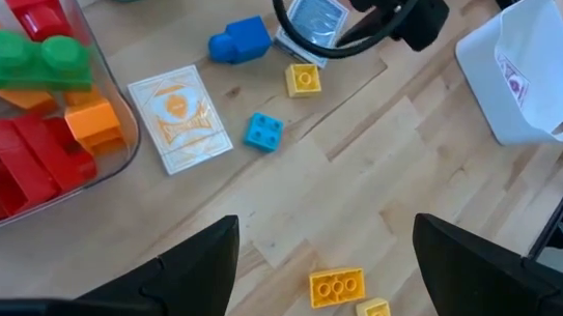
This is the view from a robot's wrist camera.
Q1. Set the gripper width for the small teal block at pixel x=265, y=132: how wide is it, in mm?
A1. Roughly 36 mm.

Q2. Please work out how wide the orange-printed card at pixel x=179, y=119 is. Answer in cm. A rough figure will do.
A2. Roughly 6 cm.

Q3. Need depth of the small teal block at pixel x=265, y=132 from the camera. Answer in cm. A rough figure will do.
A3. Roughly 35 cm.

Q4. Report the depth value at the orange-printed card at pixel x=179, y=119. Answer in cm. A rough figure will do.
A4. Roughly 32 cm.

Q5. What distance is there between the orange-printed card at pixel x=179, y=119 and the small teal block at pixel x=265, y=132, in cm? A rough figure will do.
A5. Roughly 8 cm.

